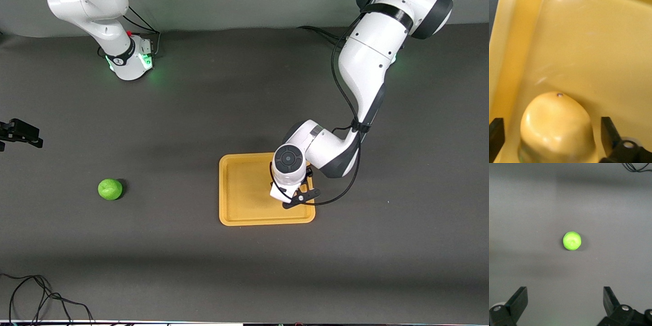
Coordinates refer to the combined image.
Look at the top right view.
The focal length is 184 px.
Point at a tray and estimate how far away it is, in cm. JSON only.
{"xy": [624, 40], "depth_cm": 15.7}
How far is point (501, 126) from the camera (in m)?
0.145
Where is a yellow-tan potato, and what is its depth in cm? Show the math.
Position in the image: (556, 127)
Endpoints: (520, 132), (593, 132)
Span in the image = 593 - 520 = 73 px
True span ≈ 5.7 cm
Depth = focal length × true span / span in the image = 184 × 5.7 / 73 = 14.4 cm
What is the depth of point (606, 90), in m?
0.167
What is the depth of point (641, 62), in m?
0.158
